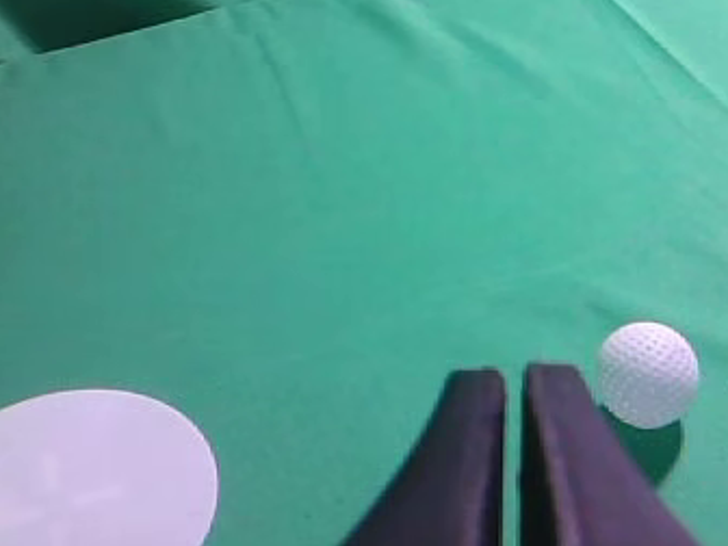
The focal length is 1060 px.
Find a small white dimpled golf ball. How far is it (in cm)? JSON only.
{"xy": [651, 371], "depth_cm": 39.6}
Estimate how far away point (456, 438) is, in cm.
9.8
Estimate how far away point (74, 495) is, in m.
0.413
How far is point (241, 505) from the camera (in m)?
0.409
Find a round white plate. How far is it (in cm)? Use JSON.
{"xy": [61, 512], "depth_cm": 40.6}
